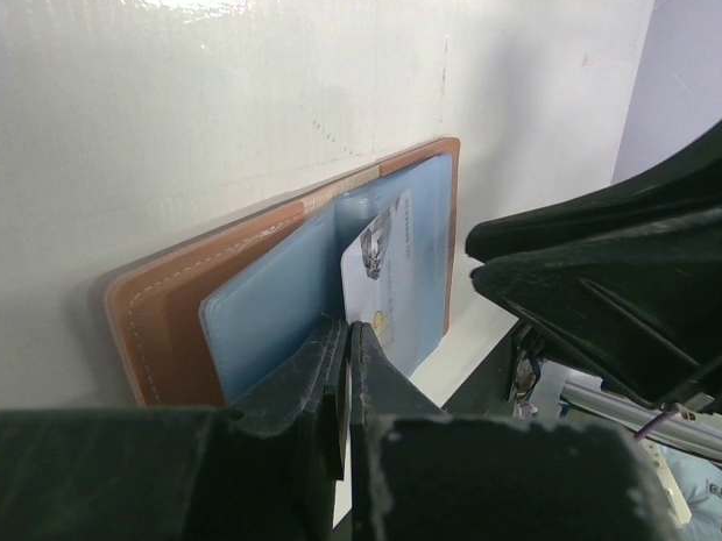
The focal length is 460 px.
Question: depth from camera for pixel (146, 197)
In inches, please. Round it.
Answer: The range from the camera to pixel (146, 197) is 4in.

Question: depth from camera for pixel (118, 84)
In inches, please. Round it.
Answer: The range from the camera to pixel (118, 84) is 4in.

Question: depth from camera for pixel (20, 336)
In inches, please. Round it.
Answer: The range from the camera to pixel (20, 336) is 4in.

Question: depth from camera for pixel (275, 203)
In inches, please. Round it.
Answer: The range from the camera to pixel (275, 203) is 5in.

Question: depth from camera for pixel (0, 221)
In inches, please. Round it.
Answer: The range from the camera to pixel (0, 221) is 3in.

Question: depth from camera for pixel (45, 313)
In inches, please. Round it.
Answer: The range from the camera to pixel (45, 313) is 4in.

